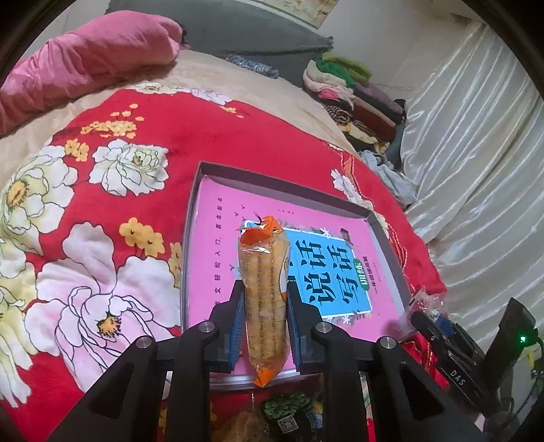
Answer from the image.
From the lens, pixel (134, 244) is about 15.3 cm away.
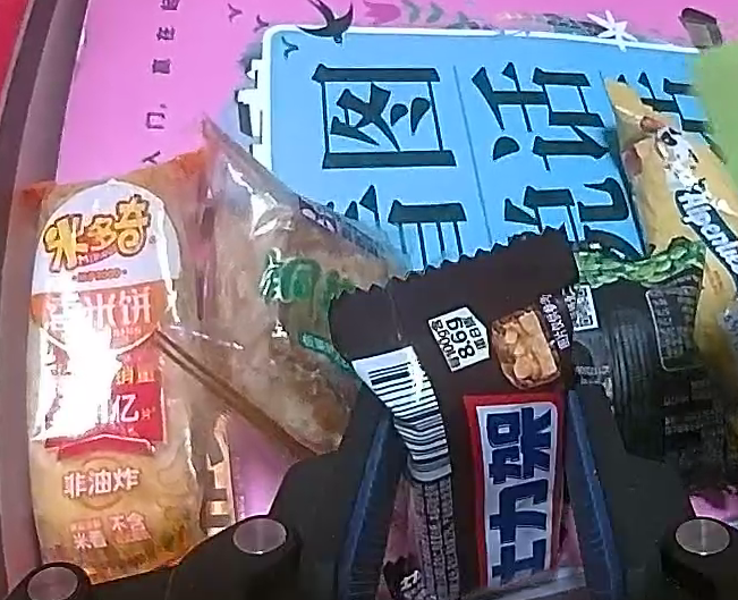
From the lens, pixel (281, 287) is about 13.2 cm away.
